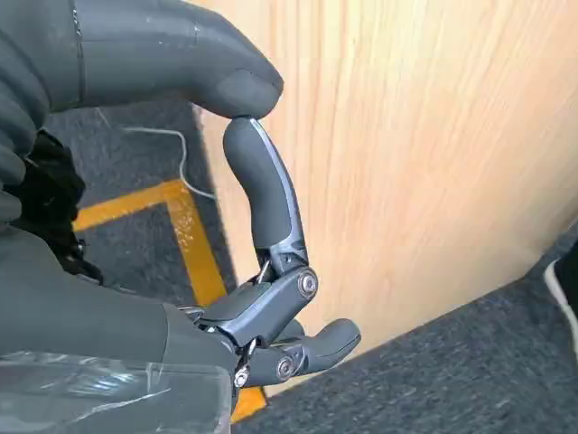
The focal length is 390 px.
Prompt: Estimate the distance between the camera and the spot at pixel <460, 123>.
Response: 32.2 centimetres

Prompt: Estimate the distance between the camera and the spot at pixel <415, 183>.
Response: 36.2 centimetres

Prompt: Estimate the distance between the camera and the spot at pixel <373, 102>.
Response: 26.3 centimetres

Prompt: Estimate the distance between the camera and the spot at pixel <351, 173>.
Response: 30.8 centimetres

